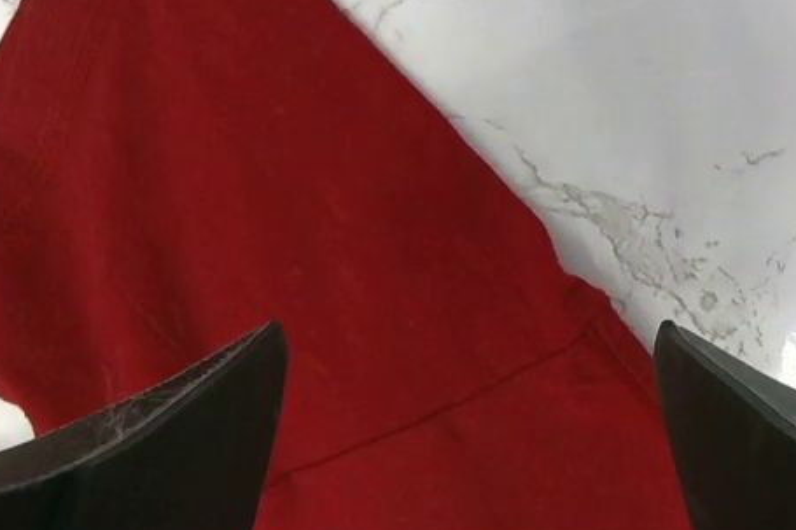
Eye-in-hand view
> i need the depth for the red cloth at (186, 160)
About 7.6 inches.
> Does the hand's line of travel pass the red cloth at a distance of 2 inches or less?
No.
